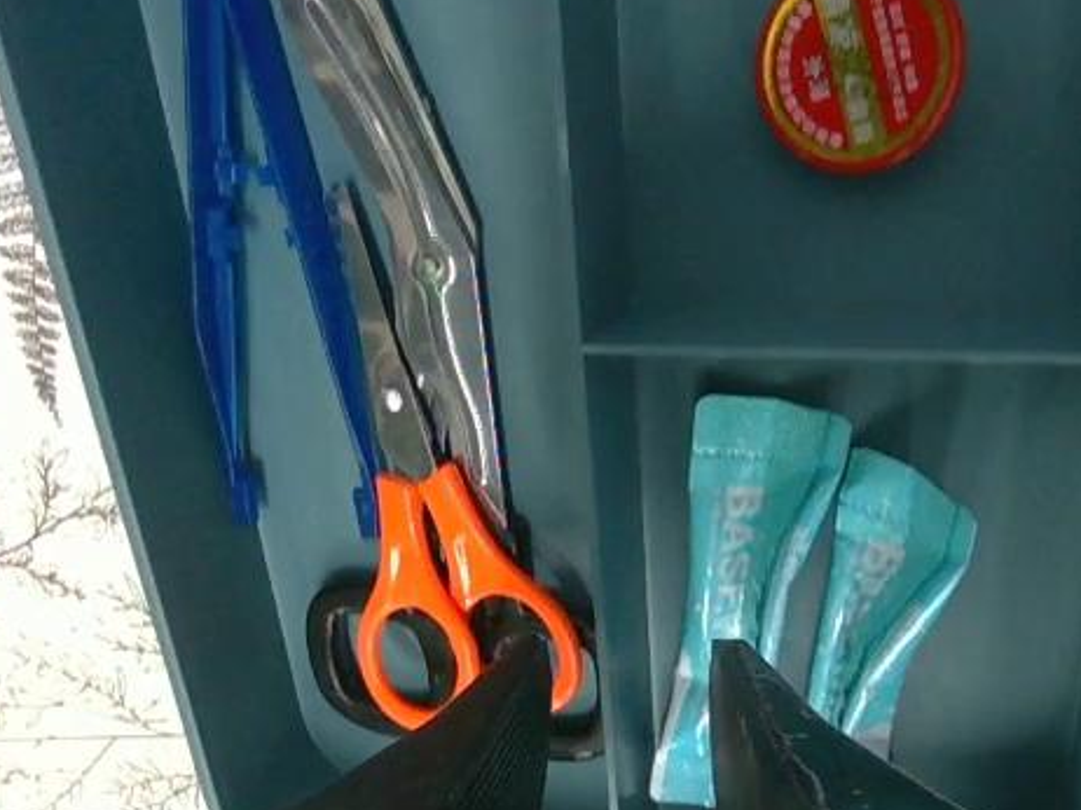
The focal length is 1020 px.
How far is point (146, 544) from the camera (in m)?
0.16
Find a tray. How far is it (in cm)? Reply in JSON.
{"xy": [993, 296], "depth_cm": 13.9}
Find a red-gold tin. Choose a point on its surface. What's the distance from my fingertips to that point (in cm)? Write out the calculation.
Where the fingertips would meet: at (629, 661), depth ≈ 14.9 cm
Red-gold tin: at (862, 57), depth ≈ 12.4 cm
Forward = object depth − fingertip depth = 12.4 − 14.9 = -2.5 cm
Right of the fingertips ≈ 2.9 cm
Down from the fingertips ≈ -7.7 cm
Distance = √(forward² + right² + down²) = √((-2.5)² + 2.9² + (-7.7)²) = 8.6 cm
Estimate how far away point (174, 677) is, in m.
0.17
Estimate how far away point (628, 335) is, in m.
0.14
